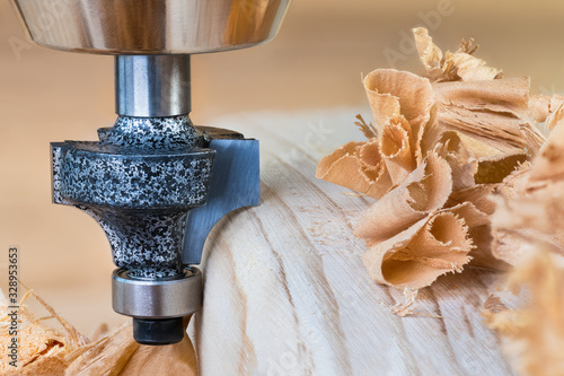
Q: Is the spot at pixel (285, 212) more than 110 mm from where the picture was taken?
A: yes
Q: Please tell me the depth of the metal ring at (157, 295) as seen from the camera.
A: about 133 mm
Q: the depth at the spot at pixel (523, 85)?
A: about 129 mm
Q: depth from camera for the metal shank at (152, 86)
A: about 128 mm
Q: how much behind the spot at pixel (172, 47) is the spot at pixel (243, 166)
A: about 20 mm
Q: What is the distance between the camera and the curled wood shaving at (425, 248)?
A: about 115 mm
Q: Find the real distance, not the image one, between the metal ring at (157, 295) and the curled wood shaving at (425, 248).
A: about 34 mm
Q: Using depth, how far is the spot at pixel (172, 47) from the metal shank at (152, 86)?
A: about 10 mm
